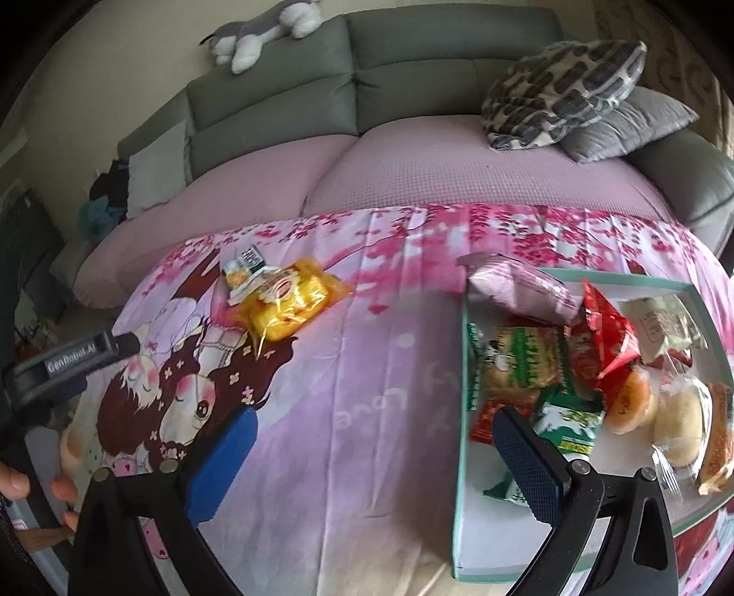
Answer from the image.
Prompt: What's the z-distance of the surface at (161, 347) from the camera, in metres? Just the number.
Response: 0.285

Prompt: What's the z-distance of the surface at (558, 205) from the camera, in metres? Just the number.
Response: 0.313

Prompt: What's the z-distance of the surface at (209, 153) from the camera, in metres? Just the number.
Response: 0.875

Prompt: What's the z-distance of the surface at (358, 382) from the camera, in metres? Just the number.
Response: 0.218

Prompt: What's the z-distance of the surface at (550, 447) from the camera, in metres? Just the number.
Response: 0.072

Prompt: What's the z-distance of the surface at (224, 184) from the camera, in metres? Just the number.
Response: 0.668

